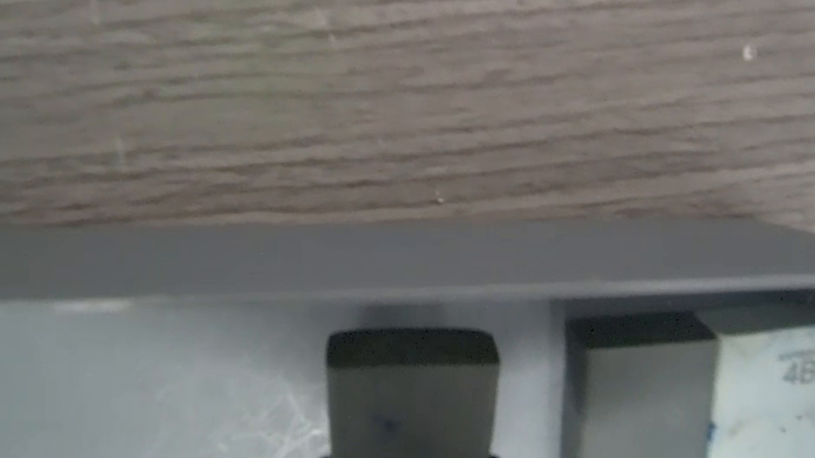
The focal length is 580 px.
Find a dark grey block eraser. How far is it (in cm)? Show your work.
Pixel: (638, 359)
Opposite edges: (562, 439), (704, 446)
Apparent size = √((704 - 562)² + (446 - 439)²) = 142 px
Real size ≈ 2.6 cm
Distance from the camera = focal length × real size / apparent size = 580 × 2.6 / 142 = 10.6 cm
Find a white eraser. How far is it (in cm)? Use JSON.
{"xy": [777, 341], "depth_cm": 10.6}
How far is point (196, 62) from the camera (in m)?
0.096
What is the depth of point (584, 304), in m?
0.108
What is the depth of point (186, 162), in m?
0.100
